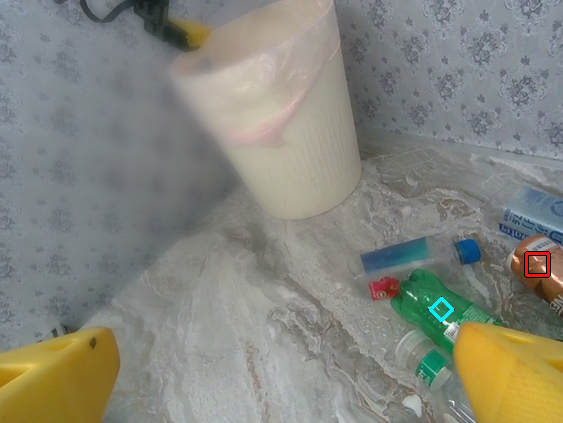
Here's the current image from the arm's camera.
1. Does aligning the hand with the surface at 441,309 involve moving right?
yes
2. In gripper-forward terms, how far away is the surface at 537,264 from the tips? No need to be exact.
0.24 metres
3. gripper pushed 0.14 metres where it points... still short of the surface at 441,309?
yes
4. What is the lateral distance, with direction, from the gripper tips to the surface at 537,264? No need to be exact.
right: 0.27 metres
